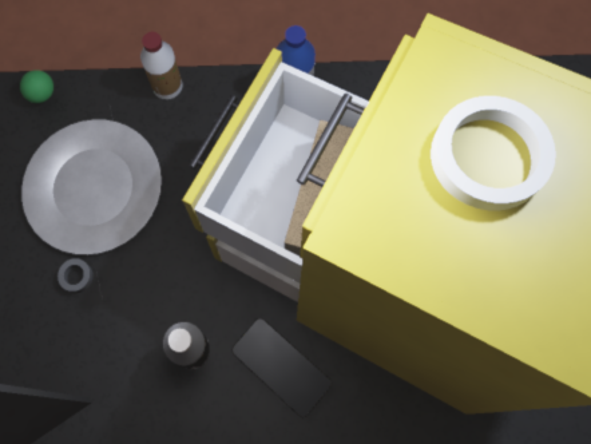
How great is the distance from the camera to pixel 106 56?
1.937 meters

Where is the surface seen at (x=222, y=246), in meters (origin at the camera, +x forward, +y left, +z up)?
(0.989, 0.103, -0.034)

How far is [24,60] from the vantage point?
193.1 cm

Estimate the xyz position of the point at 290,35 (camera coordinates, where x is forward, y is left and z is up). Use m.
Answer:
(1.006, 0.006, 0.270)

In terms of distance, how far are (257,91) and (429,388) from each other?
47.2 cm

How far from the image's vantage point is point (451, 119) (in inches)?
25.60

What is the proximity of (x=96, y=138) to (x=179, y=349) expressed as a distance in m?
0.412

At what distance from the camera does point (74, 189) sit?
1133mm

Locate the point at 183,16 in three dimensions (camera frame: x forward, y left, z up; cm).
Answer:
(197.5, 32.2, 59.4)

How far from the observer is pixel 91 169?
114.3cm

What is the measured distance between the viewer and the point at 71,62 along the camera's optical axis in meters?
1.931

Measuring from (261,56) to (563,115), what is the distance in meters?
1.357

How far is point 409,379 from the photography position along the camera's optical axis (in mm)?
1032

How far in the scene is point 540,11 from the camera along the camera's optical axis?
198.8cm

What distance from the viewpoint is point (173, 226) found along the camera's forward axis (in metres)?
1.123
